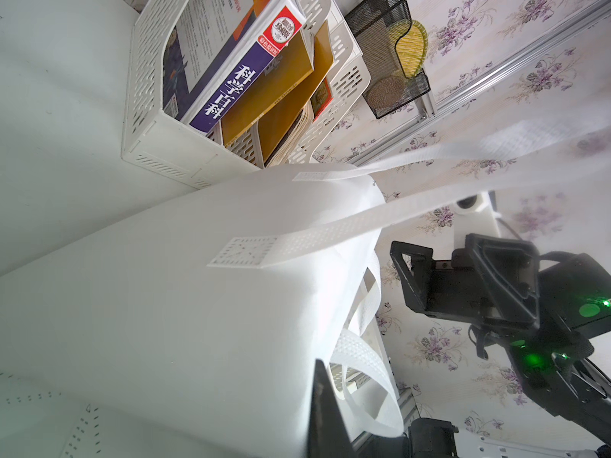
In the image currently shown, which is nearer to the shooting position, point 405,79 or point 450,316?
point 450,316

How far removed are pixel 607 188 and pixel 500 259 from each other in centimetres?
77.5

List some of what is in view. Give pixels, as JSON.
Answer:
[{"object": "fabric", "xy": [144, 297]}]

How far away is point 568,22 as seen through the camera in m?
0.696

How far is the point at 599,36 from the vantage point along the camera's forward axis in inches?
26.99

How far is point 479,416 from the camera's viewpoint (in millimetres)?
698

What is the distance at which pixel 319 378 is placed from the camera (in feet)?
0.266

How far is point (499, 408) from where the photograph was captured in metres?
0.680

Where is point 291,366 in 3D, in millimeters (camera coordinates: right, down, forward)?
(-4, 40, 80)

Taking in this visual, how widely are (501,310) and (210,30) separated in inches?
15.59

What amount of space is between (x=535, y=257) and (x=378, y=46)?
521 mm

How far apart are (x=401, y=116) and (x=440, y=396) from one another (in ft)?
2.739

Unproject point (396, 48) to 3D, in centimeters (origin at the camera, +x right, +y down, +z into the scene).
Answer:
(20.3, -37.8, 56.7)

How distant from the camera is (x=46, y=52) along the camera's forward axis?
0.292 meters

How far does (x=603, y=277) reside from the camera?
0.234 m

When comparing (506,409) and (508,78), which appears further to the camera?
(508,78)

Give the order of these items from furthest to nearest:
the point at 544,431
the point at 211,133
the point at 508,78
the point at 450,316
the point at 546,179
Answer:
the point at 508,78
the point at 546,179
the point at 544,431
the point at 211,133
the point at 450,316

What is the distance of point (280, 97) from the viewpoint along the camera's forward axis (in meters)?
0.299
